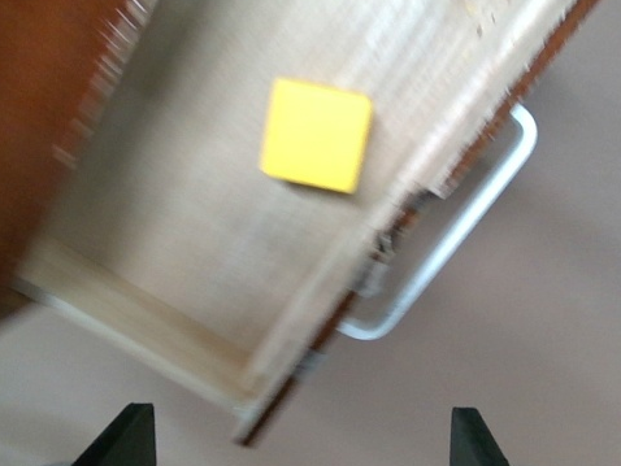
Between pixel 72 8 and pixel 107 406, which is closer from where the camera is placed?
pixel 72 8

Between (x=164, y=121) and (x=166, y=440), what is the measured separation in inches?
14.47

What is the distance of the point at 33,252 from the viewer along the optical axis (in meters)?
0.252

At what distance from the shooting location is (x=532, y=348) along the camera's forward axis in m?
0.454

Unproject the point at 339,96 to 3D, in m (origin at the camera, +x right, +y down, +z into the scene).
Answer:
(0.015, -0.068, 0.250)

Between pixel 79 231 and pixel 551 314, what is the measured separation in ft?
1.280

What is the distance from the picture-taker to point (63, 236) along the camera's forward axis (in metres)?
0.335

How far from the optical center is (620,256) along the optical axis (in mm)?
419

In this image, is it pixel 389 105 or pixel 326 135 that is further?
pixel 389 105

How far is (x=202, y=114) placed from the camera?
1.005ft

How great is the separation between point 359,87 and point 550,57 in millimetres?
109

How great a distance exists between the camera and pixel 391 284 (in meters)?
0.318

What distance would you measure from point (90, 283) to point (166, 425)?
0.890 feet

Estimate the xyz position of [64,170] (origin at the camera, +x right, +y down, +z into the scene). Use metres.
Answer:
(-0.113, -0.029, 0.236)

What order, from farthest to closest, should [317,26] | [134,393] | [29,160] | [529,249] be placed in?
[134,393] → [529,249] → [317,26] → [29,160]

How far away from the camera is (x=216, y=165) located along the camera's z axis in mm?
316

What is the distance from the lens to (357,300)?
268 millimetres

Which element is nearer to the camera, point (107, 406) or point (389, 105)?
point (389, 105)

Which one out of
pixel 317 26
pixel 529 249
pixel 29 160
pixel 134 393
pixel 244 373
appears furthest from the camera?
pixel 134 393

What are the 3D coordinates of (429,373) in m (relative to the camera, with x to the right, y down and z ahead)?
(0.113, 0.133, 0.474)

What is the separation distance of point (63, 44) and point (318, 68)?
0.444ft

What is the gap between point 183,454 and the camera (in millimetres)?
535

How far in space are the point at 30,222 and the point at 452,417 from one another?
8.16 inches
